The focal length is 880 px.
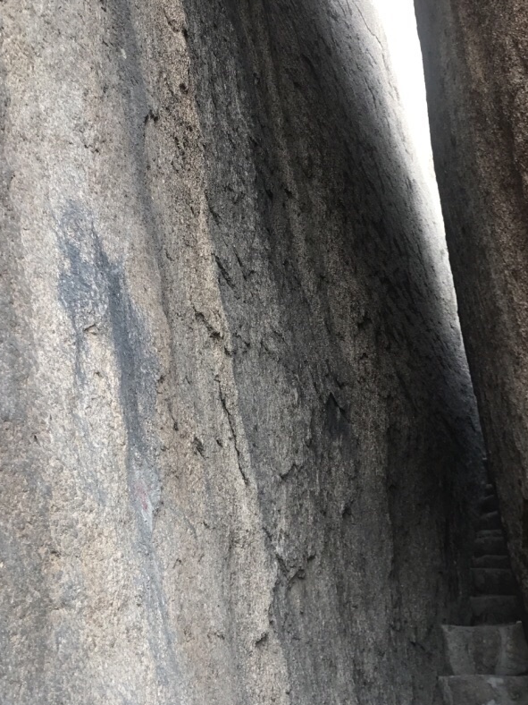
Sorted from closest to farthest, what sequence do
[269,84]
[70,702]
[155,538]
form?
[70,702] → [155,538] → [269,84]

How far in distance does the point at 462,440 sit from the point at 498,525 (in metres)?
0.54

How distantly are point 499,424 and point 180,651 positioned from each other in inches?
70.0

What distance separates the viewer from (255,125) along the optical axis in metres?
2.80

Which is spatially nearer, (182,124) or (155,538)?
(155,538)

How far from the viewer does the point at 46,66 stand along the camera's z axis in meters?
1.63

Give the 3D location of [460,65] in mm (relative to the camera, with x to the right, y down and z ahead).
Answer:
(641, -930, 2899)

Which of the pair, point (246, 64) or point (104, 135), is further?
point (246, 64)

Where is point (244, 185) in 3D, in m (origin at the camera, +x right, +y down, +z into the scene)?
(-0.05, -0.48, 2.56)

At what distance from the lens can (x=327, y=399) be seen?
2.87 m

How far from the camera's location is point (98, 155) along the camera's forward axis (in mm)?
1735

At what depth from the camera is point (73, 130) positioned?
1667mm

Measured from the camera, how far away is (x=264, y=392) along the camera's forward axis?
7.75 feet

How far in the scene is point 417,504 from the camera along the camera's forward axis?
143 inches

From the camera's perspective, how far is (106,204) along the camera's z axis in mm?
1723

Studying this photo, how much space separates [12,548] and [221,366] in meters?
0.95

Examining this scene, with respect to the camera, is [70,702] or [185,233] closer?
[70,702]

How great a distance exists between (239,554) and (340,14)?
146 inches

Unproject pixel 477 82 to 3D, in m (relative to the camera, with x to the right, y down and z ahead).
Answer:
(0.65, -0.82, 2.71)

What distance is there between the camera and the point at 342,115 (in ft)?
13.5

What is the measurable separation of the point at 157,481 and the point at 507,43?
5.11 feet

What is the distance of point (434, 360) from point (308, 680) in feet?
8.40

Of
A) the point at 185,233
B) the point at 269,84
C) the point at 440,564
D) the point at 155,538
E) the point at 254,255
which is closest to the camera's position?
the point at 155,538
